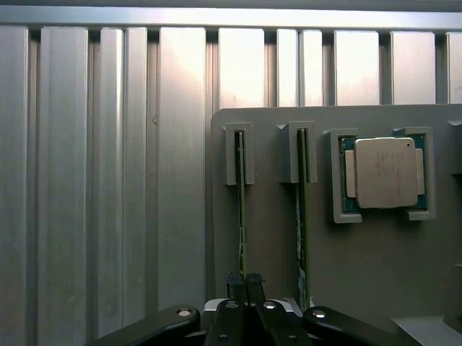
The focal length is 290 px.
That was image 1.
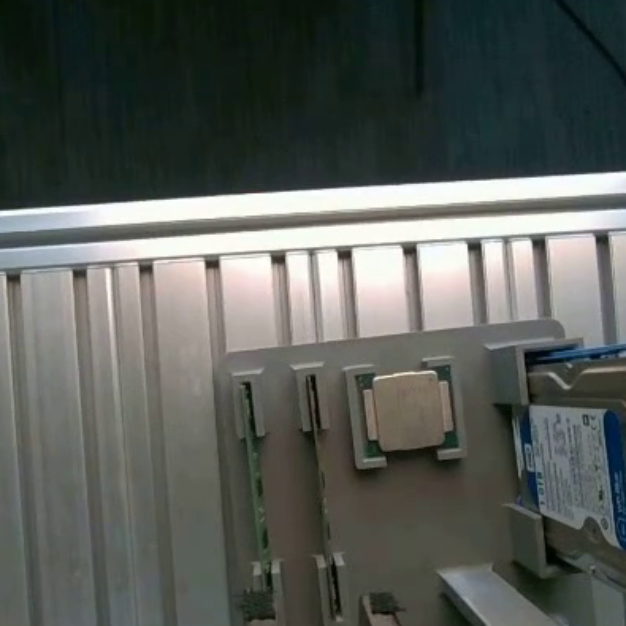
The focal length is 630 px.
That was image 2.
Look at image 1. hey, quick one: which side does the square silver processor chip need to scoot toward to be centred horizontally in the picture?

left

